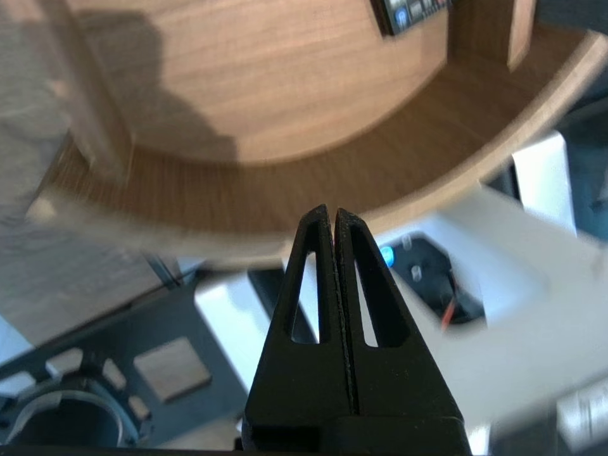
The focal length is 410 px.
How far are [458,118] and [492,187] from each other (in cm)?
13.5

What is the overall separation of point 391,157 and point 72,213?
20.3cm

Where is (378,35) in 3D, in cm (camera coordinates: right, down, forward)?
(5.3, -13.7, 29.5)

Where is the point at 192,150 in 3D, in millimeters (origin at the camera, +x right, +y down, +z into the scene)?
(-82, -57, 303)

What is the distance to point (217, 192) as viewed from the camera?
0.28 m

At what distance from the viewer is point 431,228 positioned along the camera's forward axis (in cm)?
33.8

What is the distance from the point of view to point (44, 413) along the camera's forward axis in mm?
348

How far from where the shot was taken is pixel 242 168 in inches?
12.24

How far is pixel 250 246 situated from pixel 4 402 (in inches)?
11.57

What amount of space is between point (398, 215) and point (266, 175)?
10.6 centimetres

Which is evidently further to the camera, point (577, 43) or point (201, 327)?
point (201, 327)

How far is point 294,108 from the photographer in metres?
0.31

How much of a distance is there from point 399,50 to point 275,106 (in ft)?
0.33

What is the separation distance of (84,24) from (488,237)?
0.29m

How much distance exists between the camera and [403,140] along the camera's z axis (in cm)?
29.7

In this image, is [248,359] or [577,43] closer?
[577,43]

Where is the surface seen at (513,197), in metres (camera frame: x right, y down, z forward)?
(0.197, -0.028, 0.388)

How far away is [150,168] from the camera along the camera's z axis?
10.85 inches

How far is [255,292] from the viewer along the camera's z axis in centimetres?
36.2

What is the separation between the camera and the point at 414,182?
263 millimetres

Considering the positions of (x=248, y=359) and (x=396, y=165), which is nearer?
(x=396, y=165)
